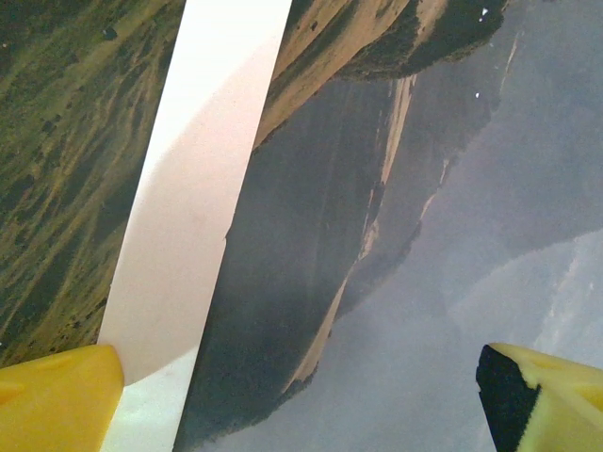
depth separation the surface at (x=122, y=389) to the surface at (x=456, y=223): 35 mm.
depth separation the surface at (x=265, y=58) to the surface at (x=464, y=250): 24 mm.
depth separation the surface at (x=216, y=152) to the surface at (x=482, y=425): 32 mm.
depth at the surface at (x=285, y=269): 108 mm.
distance the surface at (x=265, y=58) to the surface at (x=216, y=152): 31 mm.
distance between the surface at (x=482, y=425) and the surface at (x=285, y=269): 95 mm.
the surface at (x=464, y=250) to the surface at (x=122, y=389) dist: 114 mm.
